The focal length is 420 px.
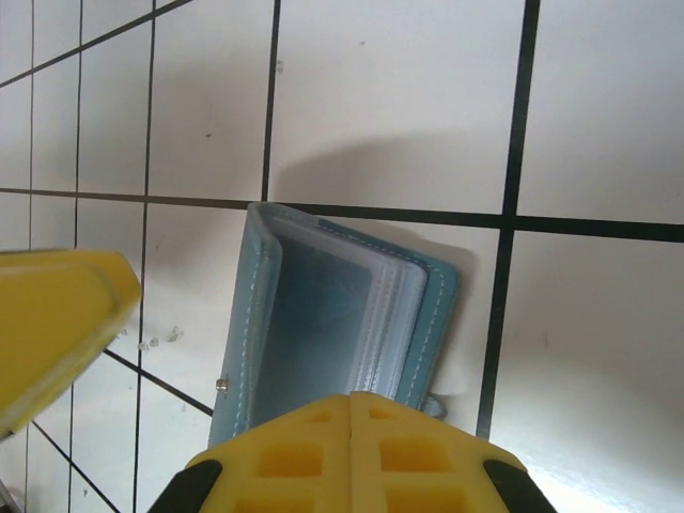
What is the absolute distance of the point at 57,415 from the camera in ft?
1.090

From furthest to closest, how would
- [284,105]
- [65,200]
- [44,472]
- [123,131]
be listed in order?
[44,472] → [65,200] → [123,131] → [284,105]

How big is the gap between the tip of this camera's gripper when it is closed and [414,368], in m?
0.039

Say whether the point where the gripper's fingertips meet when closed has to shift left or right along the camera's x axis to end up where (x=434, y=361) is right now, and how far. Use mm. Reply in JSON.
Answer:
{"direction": "right", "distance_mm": 26}

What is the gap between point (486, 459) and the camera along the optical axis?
6.3 centimetres

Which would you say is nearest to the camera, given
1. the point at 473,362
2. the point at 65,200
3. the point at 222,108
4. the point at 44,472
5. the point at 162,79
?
the point at 473,362

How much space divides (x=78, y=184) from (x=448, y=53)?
0.278m

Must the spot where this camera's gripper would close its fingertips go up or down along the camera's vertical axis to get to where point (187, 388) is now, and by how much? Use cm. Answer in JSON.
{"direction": "down", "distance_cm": 3.1}

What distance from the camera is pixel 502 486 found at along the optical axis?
5.6cm

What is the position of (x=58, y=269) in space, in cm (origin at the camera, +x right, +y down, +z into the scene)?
(-7.0, 0.2, 10.3)

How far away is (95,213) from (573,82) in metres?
0.282

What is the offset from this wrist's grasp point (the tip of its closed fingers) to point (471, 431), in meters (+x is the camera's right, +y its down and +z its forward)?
(0.036, 0.015, 0.030)

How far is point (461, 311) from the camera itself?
12.4 centimetres

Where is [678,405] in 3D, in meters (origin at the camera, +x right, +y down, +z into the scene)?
(0.075, 0.032, 0.093)

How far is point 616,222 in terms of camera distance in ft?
0.327

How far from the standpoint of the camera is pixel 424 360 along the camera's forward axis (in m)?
0.125

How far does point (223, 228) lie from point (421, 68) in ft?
0.363

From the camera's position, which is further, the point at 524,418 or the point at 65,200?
the point at 65,200

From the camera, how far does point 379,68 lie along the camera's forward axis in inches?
5.49

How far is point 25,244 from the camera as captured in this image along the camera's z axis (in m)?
0.374

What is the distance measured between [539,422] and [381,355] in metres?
0.047

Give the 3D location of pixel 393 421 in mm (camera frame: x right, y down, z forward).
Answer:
(9, 29, 76)

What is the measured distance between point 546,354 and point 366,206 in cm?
7.1

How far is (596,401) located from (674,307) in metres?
0.029

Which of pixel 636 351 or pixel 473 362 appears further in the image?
pixel 473 362

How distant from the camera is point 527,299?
0.113 metres

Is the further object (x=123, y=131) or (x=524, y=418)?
(x=123, y=131)
